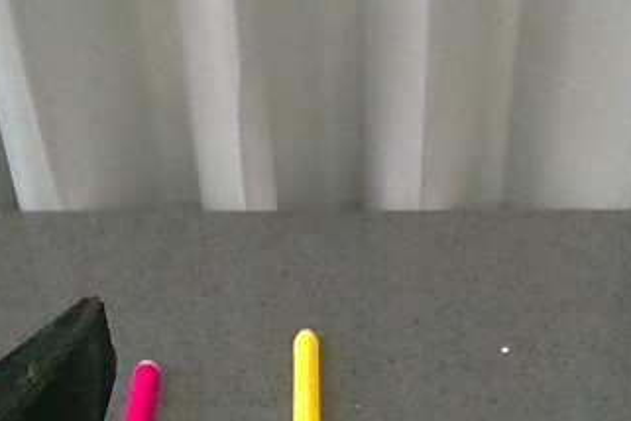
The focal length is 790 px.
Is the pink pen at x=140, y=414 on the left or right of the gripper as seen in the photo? left
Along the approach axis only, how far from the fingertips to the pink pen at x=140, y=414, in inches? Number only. 9.2
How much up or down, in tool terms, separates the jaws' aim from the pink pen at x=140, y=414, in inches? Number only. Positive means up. -11.1
